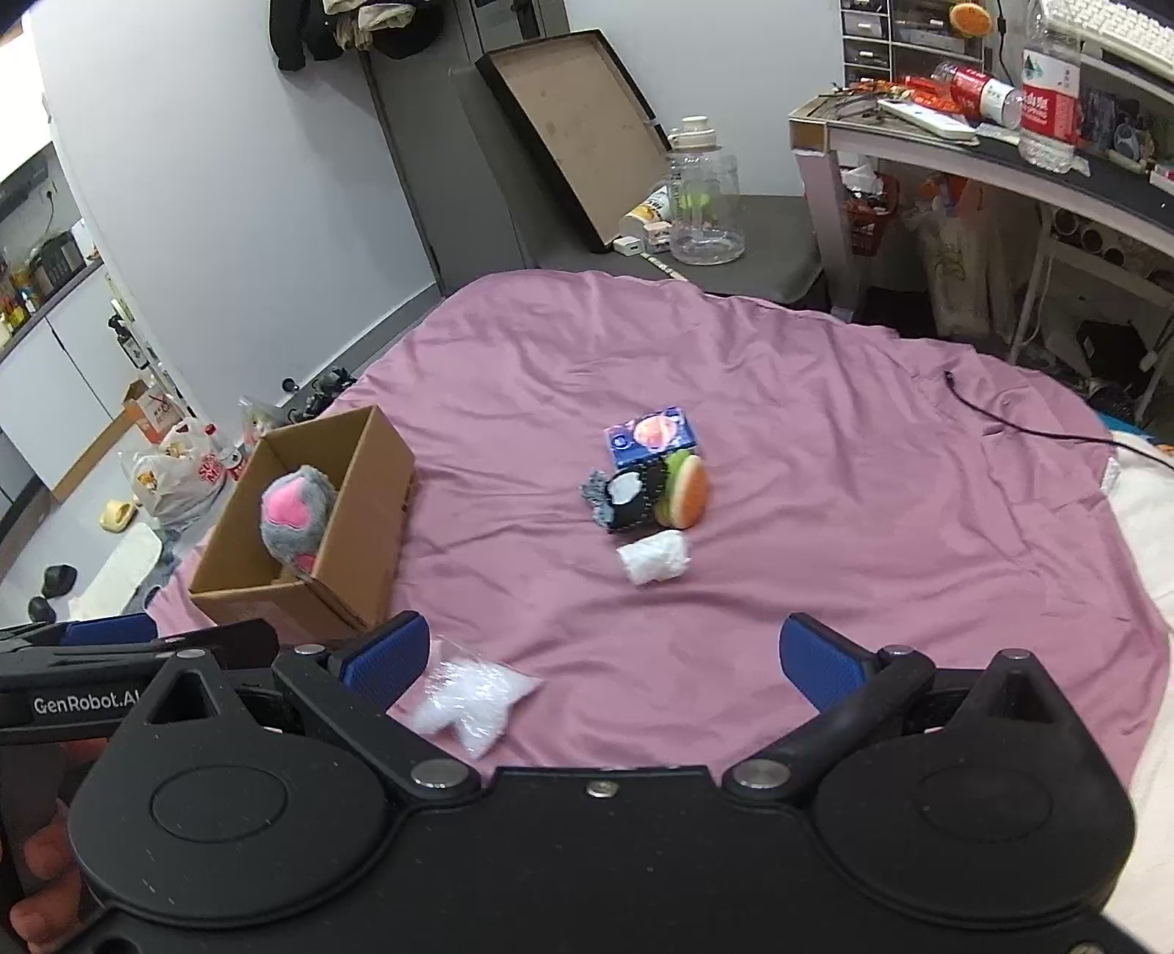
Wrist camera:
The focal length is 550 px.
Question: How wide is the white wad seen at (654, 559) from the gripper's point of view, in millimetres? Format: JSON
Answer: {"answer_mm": 46}

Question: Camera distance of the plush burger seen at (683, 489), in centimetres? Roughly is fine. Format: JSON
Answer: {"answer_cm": 40}

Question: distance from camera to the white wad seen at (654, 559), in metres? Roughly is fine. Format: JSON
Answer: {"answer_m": 0.36}

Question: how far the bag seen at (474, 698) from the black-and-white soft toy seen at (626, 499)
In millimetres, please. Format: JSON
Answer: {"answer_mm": 181}

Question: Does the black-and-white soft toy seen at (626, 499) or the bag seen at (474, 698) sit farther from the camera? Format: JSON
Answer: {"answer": "black-and-white soft toy"}

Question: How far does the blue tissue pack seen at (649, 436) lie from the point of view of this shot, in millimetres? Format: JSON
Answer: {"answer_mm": 474}

